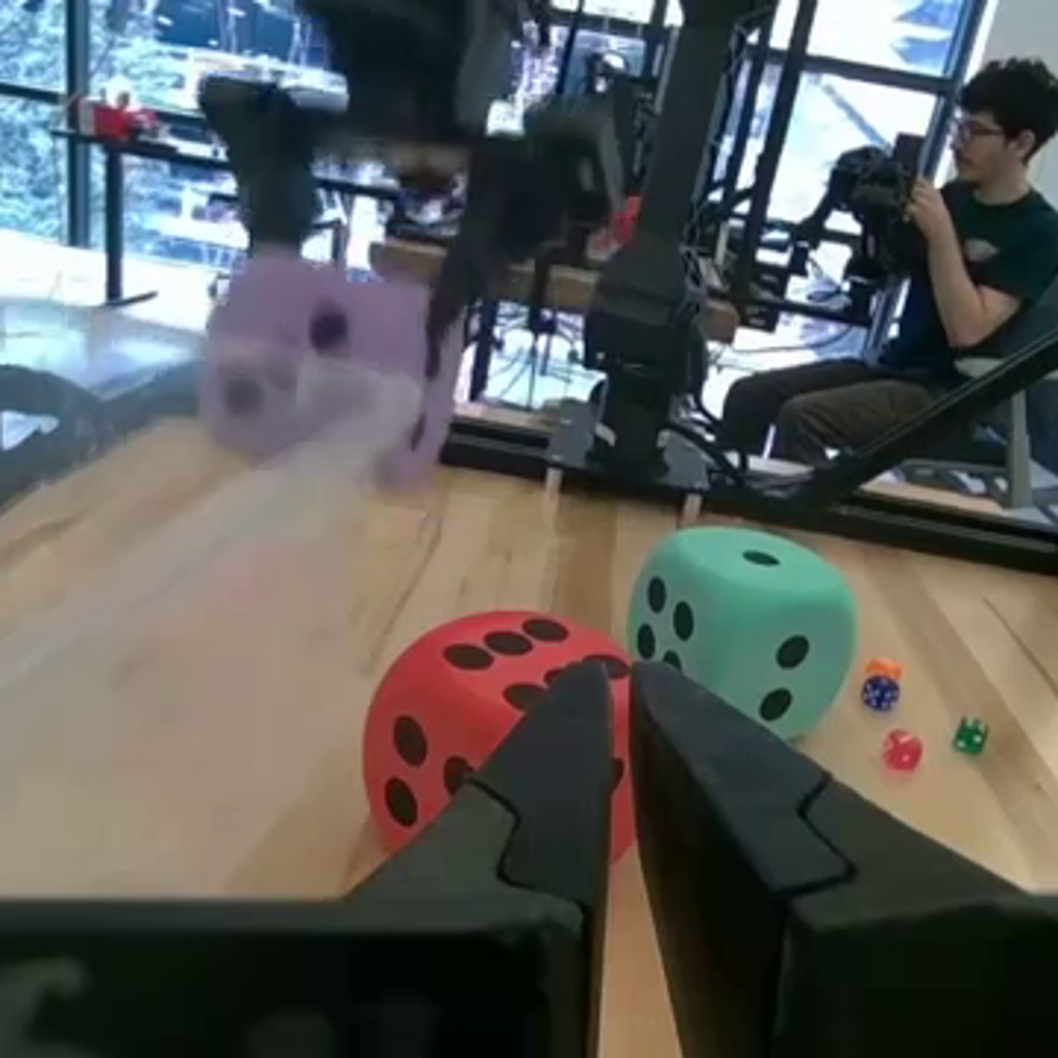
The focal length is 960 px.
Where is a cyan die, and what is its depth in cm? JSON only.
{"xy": [742, 615], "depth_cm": 41.3}
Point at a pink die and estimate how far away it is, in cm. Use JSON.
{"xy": [295, 310], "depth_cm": 37.5}
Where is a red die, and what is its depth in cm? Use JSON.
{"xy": [471, 674], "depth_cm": 31.0}
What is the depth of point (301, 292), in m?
0.374
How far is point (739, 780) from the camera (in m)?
0.075
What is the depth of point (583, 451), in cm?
75.2
